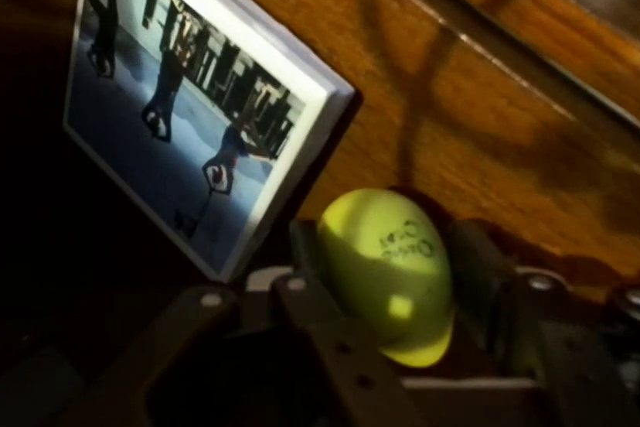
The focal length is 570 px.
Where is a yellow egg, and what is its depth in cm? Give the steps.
Position in the image: (379, 237)
Edge pixels: (368, 189), (412, 366)
Size in pixels = √((412 − 368)² + (366 − 189)²) = 182 px
True size ≈ 5.1 cm
Depth = focal length × true size / size in pixels = 570 × 5.1 / 182 = 16.0 cm
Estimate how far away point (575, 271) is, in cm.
15.8
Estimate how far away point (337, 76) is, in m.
0.174
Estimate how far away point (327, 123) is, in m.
0.178
